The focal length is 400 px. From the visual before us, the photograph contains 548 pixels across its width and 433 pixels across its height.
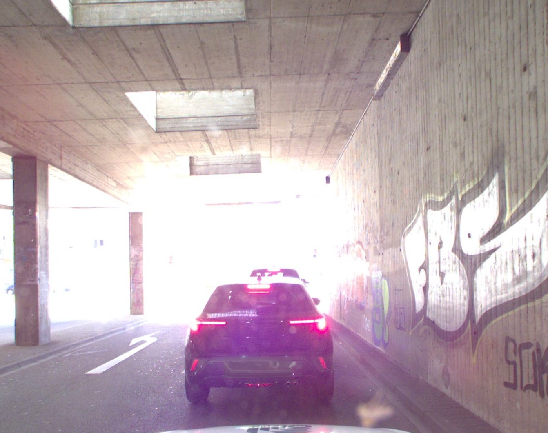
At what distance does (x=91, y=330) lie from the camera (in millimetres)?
10661

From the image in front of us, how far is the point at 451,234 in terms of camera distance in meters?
4.52

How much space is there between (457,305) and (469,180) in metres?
1.34

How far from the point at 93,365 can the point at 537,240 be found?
6.73 m

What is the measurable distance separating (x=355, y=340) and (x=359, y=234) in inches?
94.5

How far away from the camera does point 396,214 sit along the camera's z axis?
21.2 ft

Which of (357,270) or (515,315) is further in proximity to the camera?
(357,270)

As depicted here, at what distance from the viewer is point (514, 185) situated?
11.1 ft

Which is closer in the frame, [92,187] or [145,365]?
[145,365]

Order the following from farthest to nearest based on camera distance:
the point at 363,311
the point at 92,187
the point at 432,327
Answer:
the point at 92,187 > the point at 363,311 > the point at 432,327

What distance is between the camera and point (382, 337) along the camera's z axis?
7103 mm

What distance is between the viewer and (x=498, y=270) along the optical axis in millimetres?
3546

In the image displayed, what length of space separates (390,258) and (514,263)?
11.2 feet

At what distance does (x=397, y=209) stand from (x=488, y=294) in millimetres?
2968

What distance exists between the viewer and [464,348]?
4.09 metres

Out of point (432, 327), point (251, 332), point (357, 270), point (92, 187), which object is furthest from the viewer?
point (92, 187)

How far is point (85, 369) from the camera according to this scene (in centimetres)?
632

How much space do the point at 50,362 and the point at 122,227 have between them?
42.7 m

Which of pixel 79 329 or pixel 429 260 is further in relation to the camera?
pixel 79 329

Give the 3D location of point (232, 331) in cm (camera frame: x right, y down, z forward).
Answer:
(-46, 127, 424)

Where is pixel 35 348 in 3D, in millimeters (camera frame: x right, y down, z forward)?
(-4847, 2674, 7742)

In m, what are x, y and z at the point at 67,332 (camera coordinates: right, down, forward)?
(-5.45, 3.07, 10.13)

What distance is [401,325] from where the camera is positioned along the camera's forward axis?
6117mm
